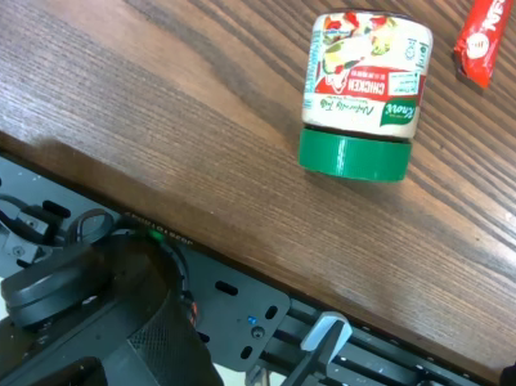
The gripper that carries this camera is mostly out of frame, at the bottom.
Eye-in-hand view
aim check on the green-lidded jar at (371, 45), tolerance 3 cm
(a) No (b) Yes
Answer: (a)
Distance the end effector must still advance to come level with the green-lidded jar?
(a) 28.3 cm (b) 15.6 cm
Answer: (b)
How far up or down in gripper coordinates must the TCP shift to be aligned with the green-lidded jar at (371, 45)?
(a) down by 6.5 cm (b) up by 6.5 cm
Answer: (b)
